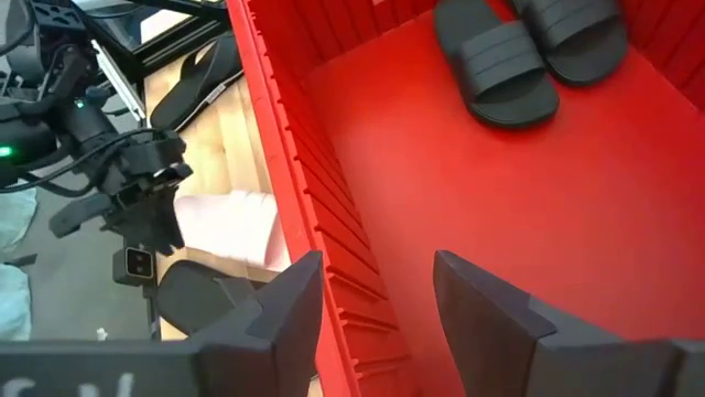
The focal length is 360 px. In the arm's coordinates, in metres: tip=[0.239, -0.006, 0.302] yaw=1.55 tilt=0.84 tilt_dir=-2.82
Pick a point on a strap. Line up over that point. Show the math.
Strap: at (498, 55)
Where the gripper would land: (461, 330)
Offset right in the image ≈ 0.081 m
Offset up in the image ≈ 0.296 m
Image right, in the arm's axes = (cos(yaw), sin(yaw)) = (cos(1.55), sin(1.55)) = (0.021, 1.000)
Image up, in the arm's axes = (-sin(yaw), cos(yaw)) = (-1.000, 0.021)
Move = offset right × image right + offset up × image up = 0.081 × (0.021, 1.000) + 0.296 × (-1.000, 0.021) = (-0.294, 0.087) m
New position = tip + move = (0.239, -0.006) + (-0.294, 0.087) = (-0.055, 0.081) m
Distance to move = √((-0.294)² + 0.087²) = 0.307 m
Lined up before the move (within 0.02 m)? 0.307 ≥ 0.02, so no
